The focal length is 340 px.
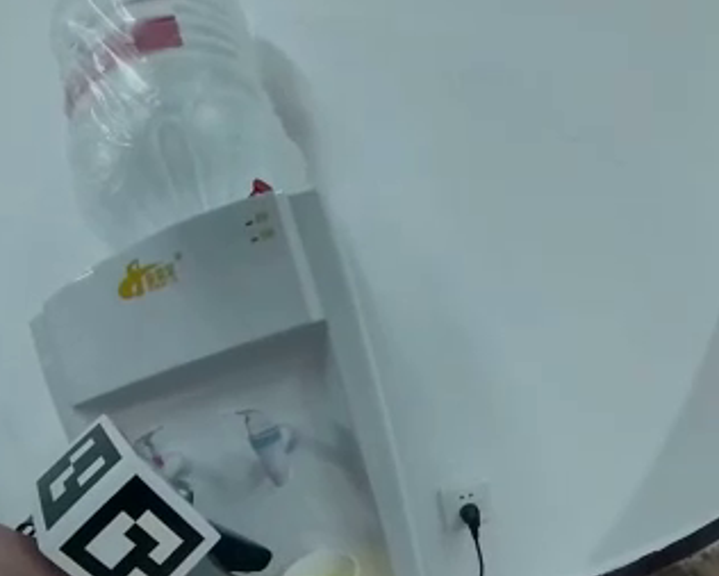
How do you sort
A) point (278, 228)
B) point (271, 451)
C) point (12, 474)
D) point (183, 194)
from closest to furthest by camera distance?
1. point (271, 451)
2. point (278, 228)
3. point (183, 194)
4. point (12, 474)

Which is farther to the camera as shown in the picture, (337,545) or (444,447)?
(444,447)

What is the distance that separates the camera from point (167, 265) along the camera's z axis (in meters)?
0.247

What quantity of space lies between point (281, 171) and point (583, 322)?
20.00 inches

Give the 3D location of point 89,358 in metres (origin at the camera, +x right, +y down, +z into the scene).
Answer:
(-0.229, 0.046, 0.240)

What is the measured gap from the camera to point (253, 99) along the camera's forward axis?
0.376m

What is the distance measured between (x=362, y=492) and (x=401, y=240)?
1.238ft

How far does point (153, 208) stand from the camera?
13.51 inches

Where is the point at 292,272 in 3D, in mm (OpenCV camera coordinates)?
(-47, -12, 248)

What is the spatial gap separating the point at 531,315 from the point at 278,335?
1.437ft

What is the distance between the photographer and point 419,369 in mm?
521

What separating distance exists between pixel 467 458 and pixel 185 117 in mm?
602

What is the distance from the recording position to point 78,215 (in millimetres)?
537

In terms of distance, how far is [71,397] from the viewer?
23.9 centimetres

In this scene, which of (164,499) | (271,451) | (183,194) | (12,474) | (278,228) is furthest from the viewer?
(12,474)

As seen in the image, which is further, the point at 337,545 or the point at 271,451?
the point at 337,545

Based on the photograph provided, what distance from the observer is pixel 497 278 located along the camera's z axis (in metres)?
0.536

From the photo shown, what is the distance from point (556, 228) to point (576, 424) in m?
0.329

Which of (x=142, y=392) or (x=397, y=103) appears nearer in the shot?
(x=142, y=392)

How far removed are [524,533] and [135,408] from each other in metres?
0.669

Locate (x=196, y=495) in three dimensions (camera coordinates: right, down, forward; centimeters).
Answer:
(-15.3, 18.6, 25.8)

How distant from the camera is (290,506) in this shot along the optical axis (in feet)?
0.852

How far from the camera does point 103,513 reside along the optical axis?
101 millimetres
